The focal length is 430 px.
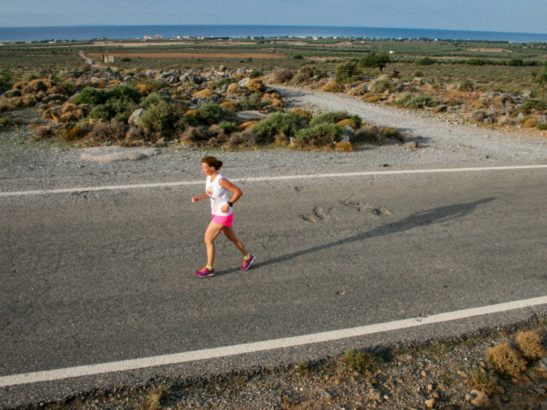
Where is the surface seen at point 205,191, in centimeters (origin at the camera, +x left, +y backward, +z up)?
(124, -779, 25)

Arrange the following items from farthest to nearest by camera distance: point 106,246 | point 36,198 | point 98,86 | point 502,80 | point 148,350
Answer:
point 502,80 → point 98,86 → point 36,198 → point 106,246 → point 148,350

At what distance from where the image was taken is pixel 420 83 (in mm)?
29673

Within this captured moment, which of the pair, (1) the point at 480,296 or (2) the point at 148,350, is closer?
(2) the point at 148,350

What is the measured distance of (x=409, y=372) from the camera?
3.65 metres

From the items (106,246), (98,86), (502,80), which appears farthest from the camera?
(502,80)

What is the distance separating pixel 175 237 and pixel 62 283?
61.2 inches

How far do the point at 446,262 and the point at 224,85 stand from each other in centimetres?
2377

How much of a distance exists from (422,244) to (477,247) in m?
0.76

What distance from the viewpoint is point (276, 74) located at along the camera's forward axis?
32.9 metres

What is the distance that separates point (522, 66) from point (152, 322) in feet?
223

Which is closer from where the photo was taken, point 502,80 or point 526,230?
point 526,230

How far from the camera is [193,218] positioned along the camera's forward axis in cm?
640

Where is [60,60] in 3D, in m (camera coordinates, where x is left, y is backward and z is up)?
(30.52, -61.50, 20.71)

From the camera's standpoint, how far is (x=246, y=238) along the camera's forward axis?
232 inches

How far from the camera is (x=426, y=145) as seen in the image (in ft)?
41.0

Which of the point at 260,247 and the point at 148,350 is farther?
the point at 260,247

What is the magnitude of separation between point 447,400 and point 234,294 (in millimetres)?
2240

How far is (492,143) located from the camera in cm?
1271

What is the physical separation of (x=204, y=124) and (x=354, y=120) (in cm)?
487

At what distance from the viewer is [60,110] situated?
1433cm

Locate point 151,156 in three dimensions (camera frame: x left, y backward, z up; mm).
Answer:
(2865, -10016, 1145)

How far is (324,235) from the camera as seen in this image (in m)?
6.05
